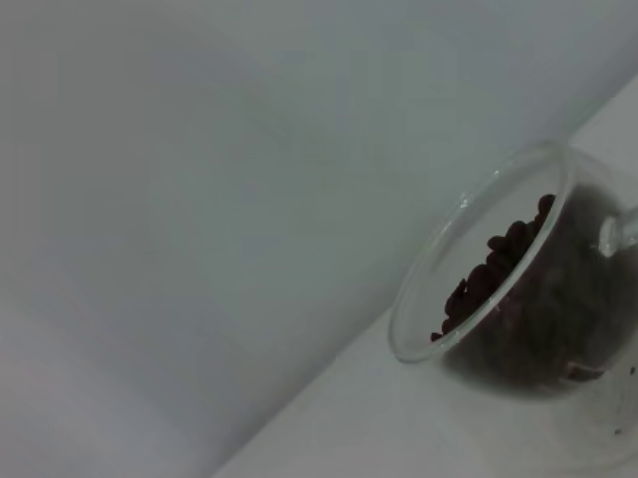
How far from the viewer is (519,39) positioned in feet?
1.550

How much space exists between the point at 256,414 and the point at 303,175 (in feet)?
0.656

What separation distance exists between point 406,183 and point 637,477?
0.923 feet

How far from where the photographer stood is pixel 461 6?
46.7 centimetres

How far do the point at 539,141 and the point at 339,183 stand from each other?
0.121m

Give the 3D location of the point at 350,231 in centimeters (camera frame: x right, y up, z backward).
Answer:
(2.0, 0.5, -55.0)

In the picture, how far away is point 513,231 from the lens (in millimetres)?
309

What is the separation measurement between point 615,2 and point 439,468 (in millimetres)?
257

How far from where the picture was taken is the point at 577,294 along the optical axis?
250 millimetres

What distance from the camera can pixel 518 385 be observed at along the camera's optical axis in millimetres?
265

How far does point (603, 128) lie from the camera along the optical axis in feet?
1.466

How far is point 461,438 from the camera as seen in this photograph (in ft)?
1.243

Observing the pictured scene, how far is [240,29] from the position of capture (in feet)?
1.612

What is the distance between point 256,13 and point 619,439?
0.306 meters

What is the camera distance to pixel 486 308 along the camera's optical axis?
0.810 feet

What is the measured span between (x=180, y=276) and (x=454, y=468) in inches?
10.71

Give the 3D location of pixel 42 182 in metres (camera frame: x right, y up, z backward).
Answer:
(-0.174, 0.036, -0.562)

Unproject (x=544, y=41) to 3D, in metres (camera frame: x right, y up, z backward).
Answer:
(0.122, 0.107, -0.471)
